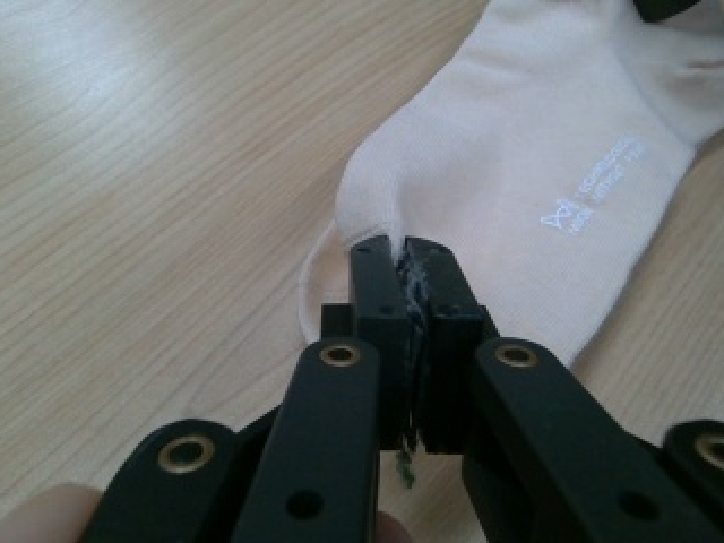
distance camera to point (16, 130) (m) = 0.179
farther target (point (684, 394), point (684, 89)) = point (684, 89)
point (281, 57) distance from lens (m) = 0.201
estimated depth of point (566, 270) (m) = 0.126
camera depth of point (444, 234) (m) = 0.128
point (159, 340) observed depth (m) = 0.142
